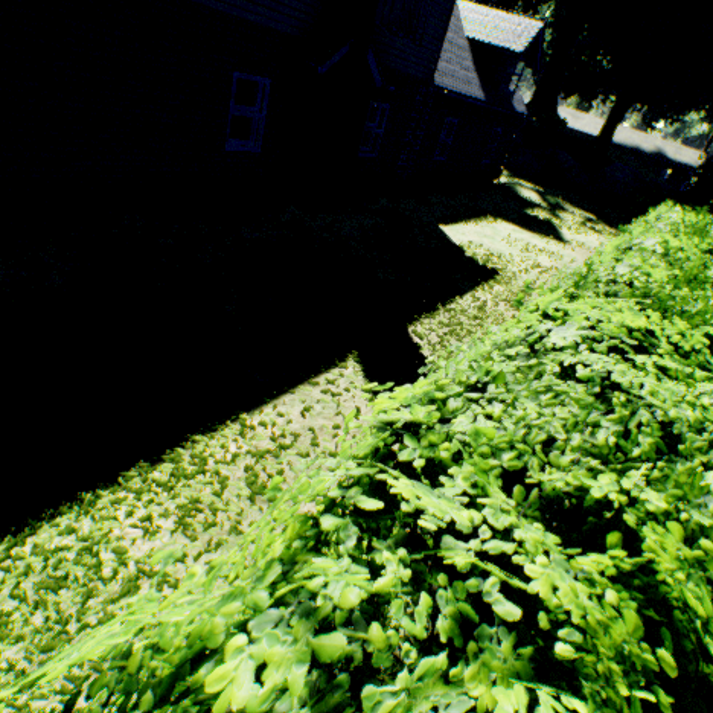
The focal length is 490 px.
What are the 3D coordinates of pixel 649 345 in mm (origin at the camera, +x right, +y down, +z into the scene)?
(3146, -124, 4903)

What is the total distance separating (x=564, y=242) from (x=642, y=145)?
59079 mm

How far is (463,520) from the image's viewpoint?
2.12 m

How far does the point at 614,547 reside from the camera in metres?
2.12

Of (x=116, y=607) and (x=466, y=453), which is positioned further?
(x=116, y=607)

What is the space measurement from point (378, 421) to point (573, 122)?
7741cm

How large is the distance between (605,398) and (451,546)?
7.09 ft

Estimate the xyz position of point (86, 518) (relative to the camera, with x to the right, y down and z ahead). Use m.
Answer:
(-2.18, 1.32, 4.30)

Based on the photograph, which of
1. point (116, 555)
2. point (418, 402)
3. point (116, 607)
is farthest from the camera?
point (116, 555)

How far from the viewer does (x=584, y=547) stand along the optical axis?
8.38 feet

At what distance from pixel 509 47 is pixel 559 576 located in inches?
894

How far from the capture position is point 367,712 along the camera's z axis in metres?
1.49

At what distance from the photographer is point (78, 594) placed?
3.78 metres

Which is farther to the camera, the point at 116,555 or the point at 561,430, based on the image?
the point at 116,555

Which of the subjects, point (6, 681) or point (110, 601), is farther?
point (110, 601)

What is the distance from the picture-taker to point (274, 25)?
1037 centimetres

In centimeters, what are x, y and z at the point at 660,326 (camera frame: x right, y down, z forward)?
(357, -35, 535)

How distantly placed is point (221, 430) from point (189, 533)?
126cm

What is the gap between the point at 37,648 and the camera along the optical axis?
3.42 m

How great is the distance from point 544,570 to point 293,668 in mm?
1110

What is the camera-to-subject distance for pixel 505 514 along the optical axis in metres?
2.35

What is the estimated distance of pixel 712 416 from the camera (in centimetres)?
298

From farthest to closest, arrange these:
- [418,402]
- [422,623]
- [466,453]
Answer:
1. [418,402]
2. [466,453]
3. [422,623]
